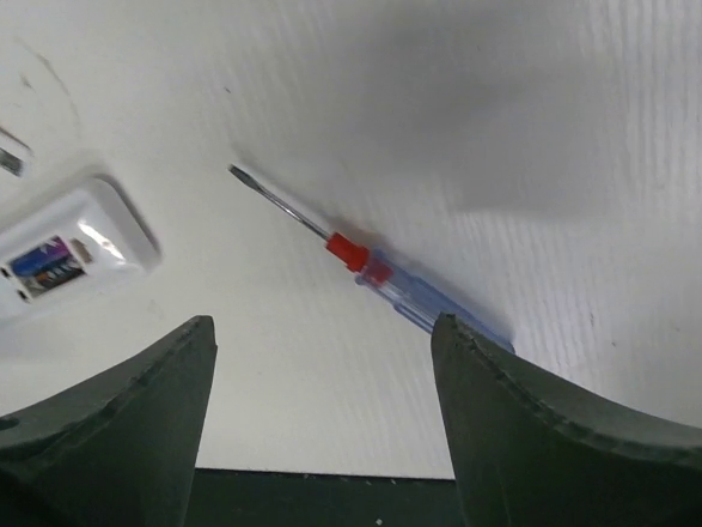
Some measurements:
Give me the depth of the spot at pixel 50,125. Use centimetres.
The depth is 21.8 centimetres.
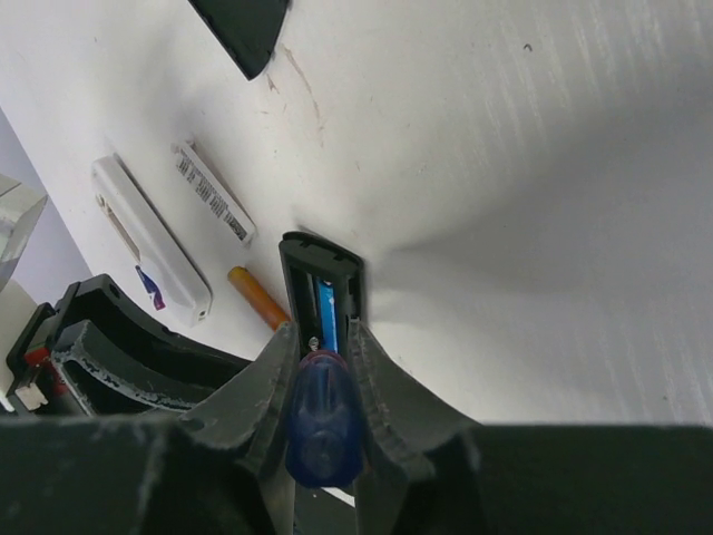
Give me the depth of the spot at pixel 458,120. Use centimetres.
The depth is 12.0 centimetres.
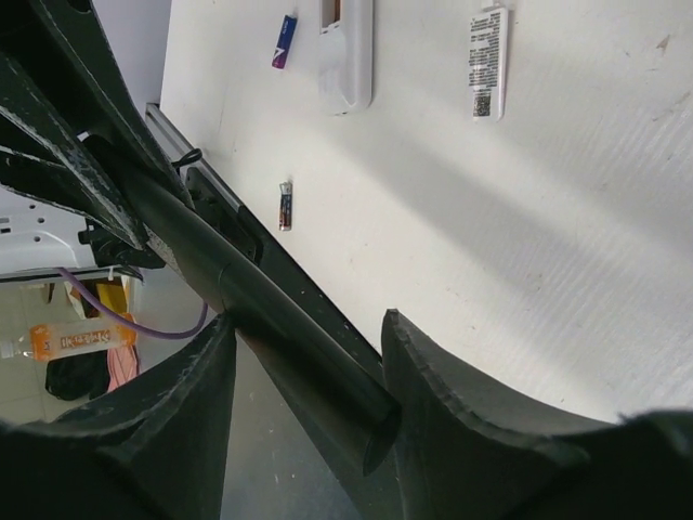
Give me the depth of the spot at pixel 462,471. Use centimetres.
The depth is 6.8 centimetres.
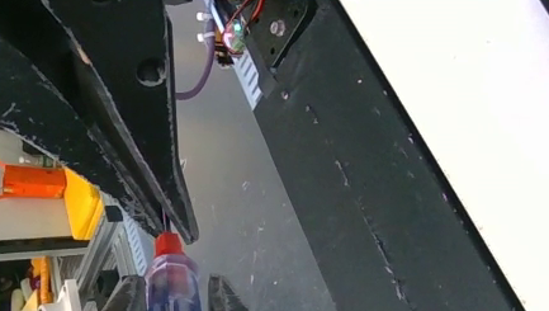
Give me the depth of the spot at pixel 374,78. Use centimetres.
The depth is 40.0 centimetres.
